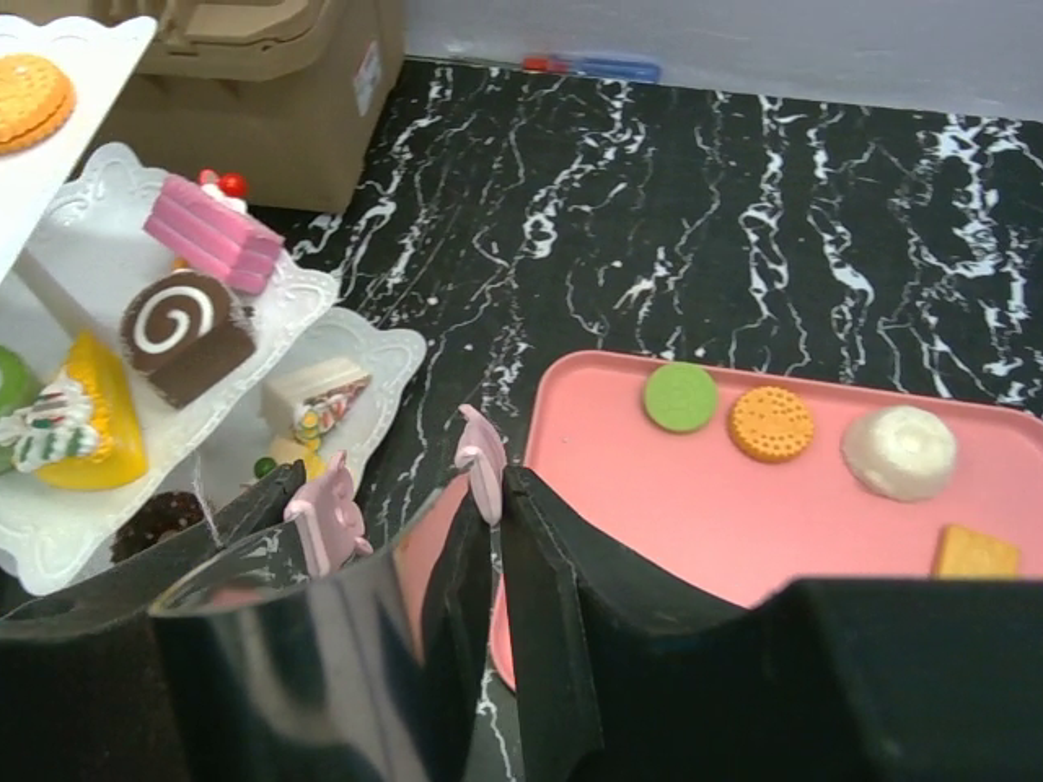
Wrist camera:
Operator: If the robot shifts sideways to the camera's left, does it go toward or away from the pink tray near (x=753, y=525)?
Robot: away from
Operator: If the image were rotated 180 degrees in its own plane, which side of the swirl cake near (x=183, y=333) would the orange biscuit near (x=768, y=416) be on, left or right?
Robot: left
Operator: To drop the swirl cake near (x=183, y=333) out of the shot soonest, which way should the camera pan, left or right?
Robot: right
